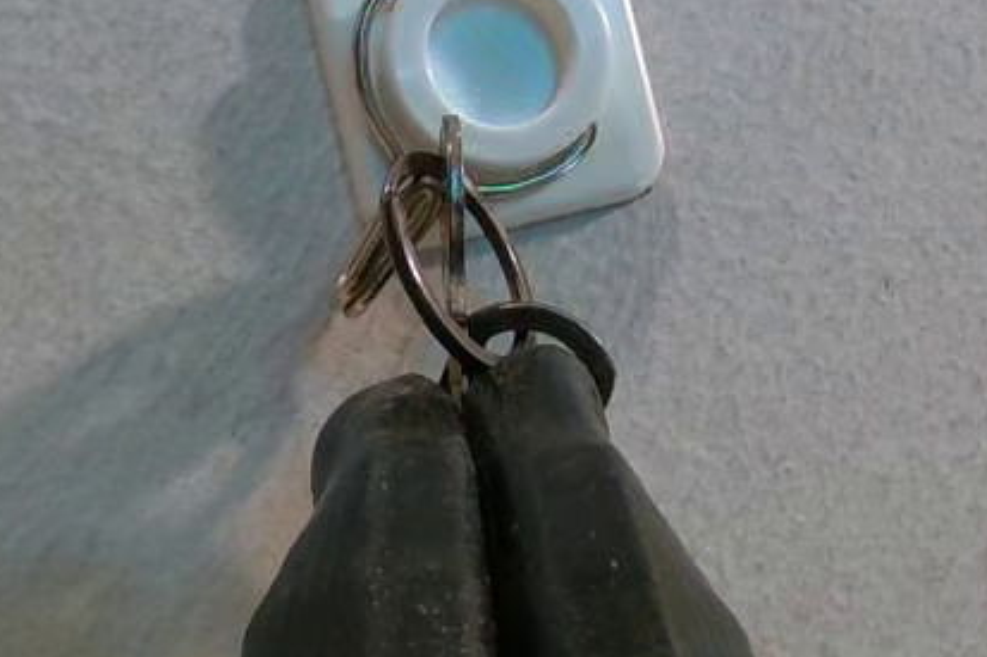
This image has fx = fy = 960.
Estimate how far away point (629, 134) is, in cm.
13.3
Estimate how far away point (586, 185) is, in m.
0.132
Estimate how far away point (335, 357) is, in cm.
13.6
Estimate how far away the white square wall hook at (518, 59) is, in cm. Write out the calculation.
True size ≈ 4.4 cm
Opposite edges: (331, 104), (633, 32)
Size in pixels = √((633 - 331)² + (104 - 32)²) = 310 px
Depth = focal length × true size / size in pixels = 960 × 4.4 / 310 = 13.6 cm
